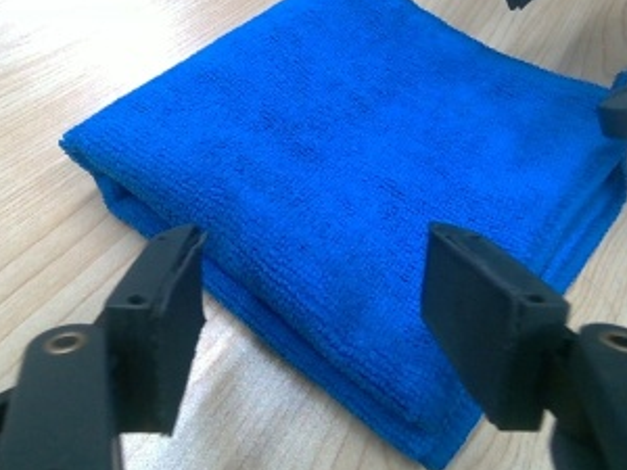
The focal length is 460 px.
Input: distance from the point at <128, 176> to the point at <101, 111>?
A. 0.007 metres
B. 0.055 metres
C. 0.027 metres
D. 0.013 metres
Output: C
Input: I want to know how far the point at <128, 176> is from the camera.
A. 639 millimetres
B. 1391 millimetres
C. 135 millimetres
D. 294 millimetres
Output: C
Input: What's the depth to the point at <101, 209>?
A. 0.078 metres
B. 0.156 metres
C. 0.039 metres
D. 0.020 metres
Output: B
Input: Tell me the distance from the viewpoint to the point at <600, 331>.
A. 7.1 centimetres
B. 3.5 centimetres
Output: A
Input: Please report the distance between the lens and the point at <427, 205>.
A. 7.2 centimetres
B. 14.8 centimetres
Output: B
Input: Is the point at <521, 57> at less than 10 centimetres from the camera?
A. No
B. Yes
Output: A
